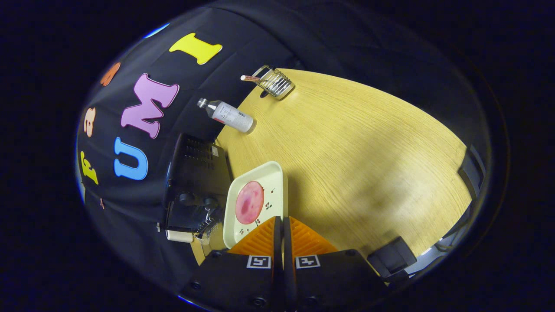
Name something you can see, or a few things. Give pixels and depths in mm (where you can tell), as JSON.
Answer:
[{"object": "bottle", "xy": [227, 115], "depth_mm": 364}, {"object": "cream tray", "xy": [277, 173]}, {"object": "wooden table", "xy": [368, 152], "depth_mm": 189}, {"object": "black toaster oven", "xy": [195, 186], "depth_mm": 273}]

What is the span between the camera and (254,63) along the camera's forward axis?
22.70 inches

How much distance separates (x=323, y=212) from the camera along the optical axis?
8.14 inches

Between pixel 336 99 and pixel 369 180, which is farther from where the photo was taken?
pixel 336 99

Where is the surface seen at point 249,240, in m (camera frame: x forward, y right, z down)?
(0.094, -0.026, 0.071)

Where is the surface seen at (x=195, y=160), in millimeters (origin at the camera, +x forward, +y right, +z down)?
(330, -229, -5)

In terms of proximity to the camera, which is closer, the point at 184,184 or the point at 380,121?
the point at 380,121

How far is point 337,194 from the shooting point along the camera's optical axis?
0.203 metres

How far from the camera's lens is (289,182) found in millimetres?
274

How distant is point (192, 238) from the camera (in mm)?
564

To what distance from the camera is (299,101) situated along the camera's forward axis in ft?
1.109

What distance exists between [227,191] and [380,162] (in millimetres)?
340

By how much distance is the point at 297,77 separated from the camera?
38.6 cm

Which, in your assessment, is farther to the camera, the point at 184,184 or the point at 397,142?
the point at 184,184

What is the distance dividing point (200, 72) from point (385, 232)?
90.3 cm

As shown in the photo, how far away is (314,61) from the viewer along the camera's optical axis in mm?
623

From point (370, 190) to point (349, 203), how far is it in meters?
0.037

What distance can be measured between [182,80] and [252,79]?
51.0cm
